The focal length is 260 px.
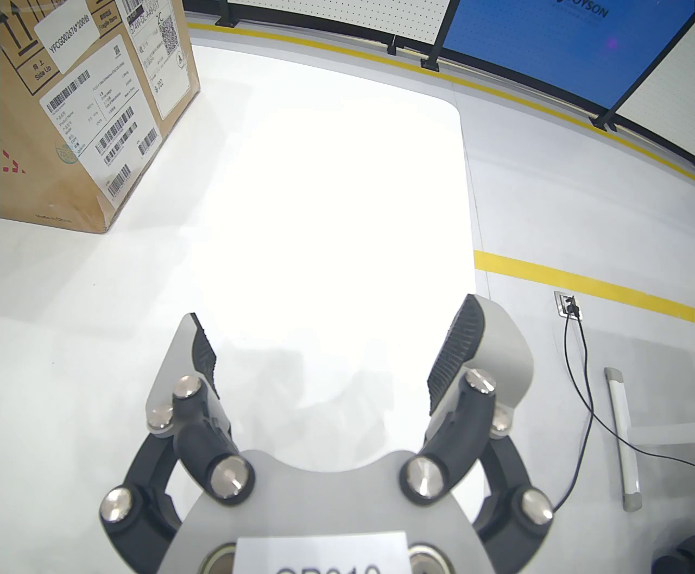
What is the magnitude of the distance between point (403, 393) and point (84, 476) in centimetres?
21.0

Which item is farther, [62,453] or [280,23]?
[280,23]

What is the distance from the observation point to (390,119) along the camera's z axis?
34.0cm

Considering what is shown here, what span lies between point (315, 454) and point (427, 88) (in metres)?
2.238

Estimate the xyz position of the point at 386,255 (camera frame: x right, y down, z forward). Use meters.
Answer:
(0.046, -0.031, 0.247)

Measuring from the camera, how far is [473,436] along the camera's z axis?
6.4cm

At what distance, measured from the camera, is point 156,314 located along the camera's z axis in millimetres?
195

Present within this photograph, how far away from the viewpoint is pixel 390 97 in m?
0.362

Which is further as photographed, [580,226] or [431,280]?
[580,226]

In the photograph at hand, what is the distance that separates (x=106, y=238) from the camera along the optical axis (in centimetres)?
21.4

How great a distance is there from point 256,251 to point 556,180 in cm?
199.4

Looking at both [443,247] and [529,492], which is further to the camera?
[443,247]

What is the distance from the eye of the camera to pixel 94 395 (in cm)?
16.8

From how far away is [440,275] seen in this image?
247 mm

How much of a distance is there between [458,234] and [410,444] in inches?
8.00

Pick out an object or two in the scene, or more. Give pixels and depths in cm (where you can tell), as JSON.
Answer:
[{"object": "floor socket", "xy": [563, 304], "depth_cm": 105.9}, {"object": "black cable", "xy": [572, 375]}]

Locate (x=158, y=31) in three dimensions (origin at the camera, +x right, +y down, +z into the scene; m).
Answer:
(-0.168, -0.245, 0.221)

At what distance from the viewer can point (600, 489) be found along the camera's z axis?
719 millimetres
